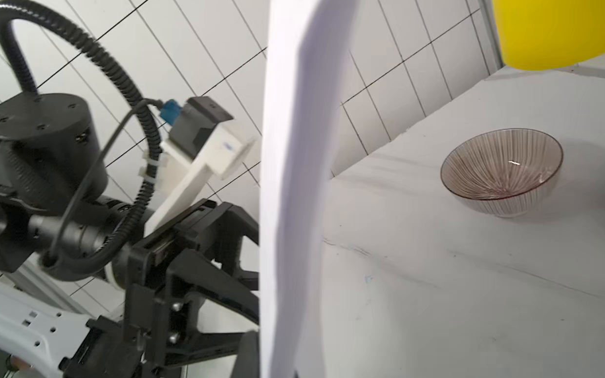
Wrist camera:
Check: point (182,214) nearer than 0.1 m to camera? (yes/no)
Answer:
no
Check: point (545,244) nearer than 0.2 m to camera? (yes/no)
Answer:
no
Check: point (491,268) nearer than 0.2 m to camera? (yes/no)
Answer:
no
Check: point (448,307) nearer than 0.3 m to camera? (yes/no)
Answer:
no
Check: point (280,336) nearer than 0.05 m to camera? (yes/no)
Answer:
no
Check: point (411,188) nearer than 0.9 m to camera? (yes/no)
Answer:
yes
